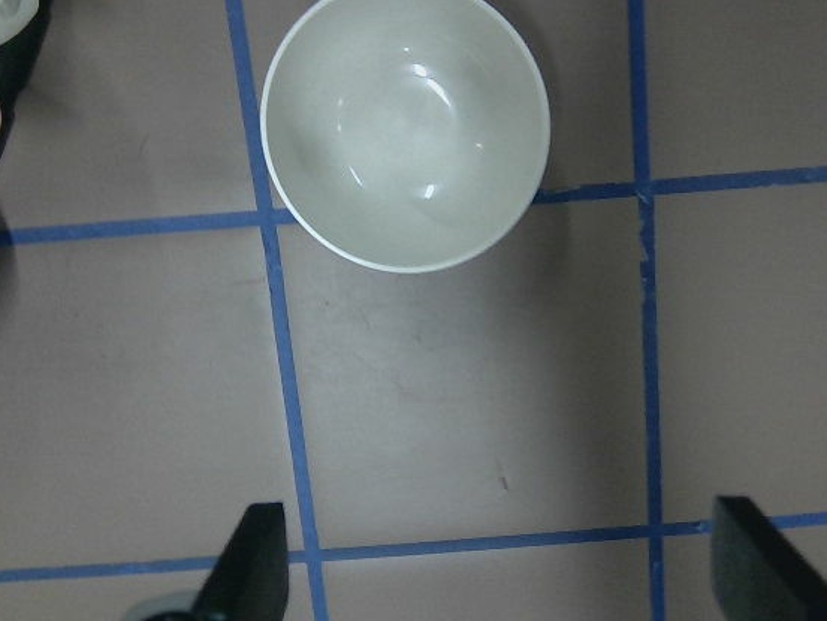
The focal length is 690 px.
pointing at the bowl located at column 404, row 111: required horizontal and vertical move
0.037 meters to the left, then 0.121 meters up.
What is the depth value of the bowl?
About 0.429 meters.
